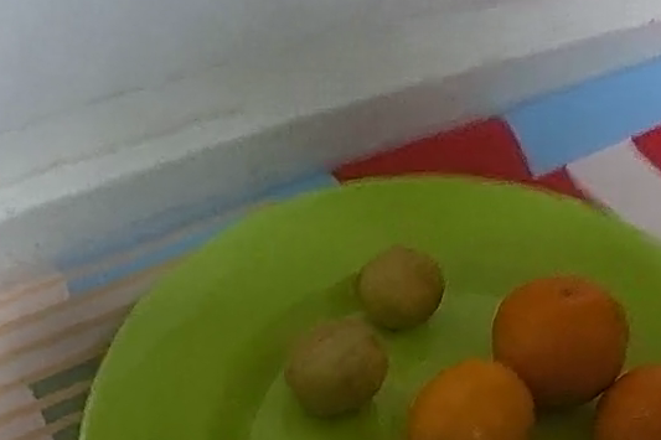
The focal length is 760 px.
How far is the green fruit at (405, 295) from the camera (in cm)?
23.2
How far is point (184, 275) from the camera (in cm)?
23.4
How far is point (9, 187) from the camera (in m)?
0.225
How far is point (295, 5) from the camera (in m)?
0.249
